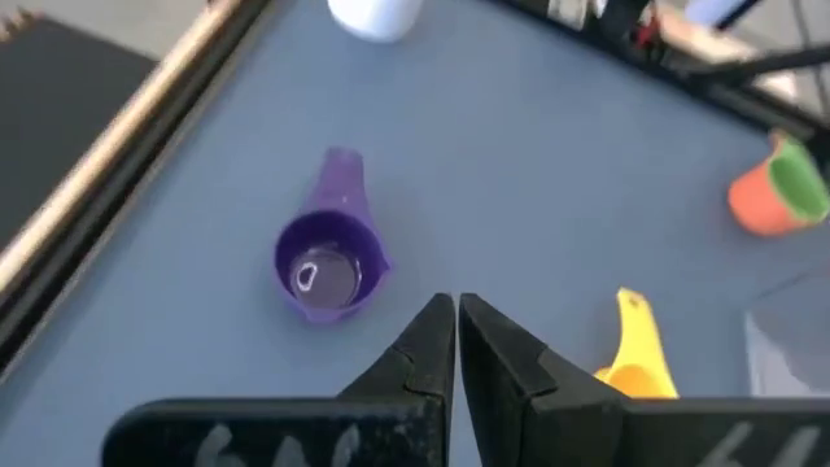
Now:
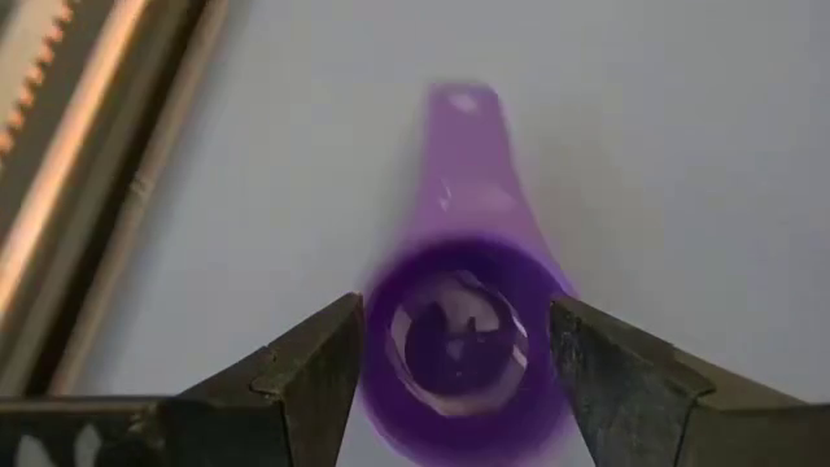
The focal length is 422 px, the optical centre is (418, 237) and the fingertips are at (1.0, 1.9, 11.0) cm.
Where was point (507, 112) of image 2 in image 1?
[366, 170]
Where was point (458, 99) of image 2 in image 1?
[343, 156]
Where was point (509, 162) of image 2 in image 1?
[363, 192]
